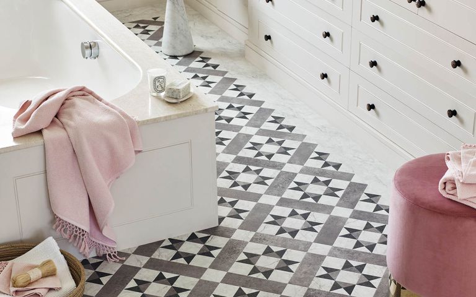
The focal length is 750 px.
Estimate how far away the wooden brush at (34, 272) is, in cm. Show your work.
Opposite edges: (11, 282), (55, 266)
Actual size across the view ≈ 17.0 cm
Apparent size = √((55 - 11)² + (282 - 266)²) = 47 px
Depth = focal length · actual size / apparent size = 750 · 17.0 / 47 = 271.3 cm
